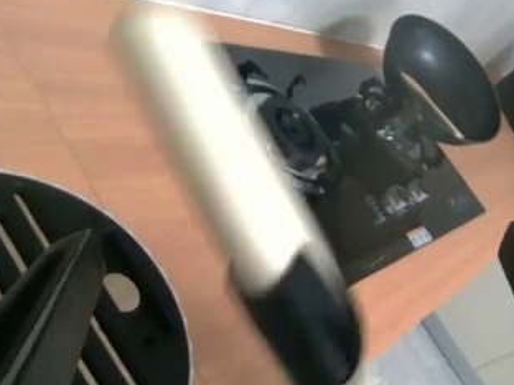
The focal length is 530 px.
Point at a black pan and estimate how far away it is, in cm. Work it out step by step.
Pixel: (440, 73)
Edge pixels: (390, 30), (491, 138)
Span in the image = sqrt((491 - 390)**2 + (138 - 30)**2) = 148 px
Real span ~ 32.1 cm
Depth = focal length * real span / span in the image = 530 * 32.1 / 148 = 115.0 cm
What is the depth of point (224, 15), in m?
0.861
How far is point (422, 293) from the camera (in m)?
0.895
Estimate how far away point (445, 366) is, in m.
2.591
